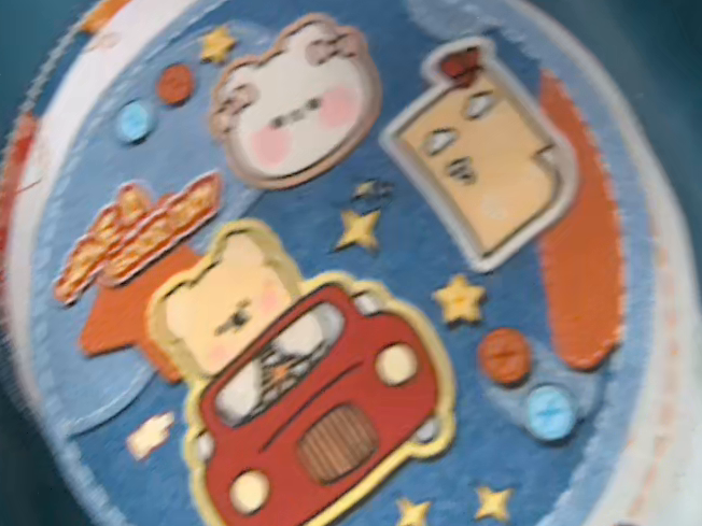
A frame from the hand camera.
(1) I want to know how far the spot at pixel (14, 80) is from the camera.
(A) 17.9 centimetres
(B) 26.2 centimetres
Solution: B
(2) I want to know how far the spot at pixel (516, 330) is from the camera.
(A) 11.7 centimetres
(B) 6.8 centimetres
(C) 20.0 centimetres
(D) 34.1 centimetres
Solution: C
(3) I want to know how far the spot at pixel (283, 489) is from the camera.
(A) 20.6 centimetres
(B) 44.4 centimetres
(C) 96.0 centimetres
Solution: A
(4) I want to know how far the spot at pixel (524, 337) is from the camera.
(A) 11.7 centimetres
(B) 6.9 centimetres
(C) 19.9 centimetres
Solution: C
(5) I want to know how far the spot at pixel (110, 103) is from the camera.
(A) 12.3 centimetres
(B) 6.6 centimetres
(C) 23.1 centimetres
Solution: C
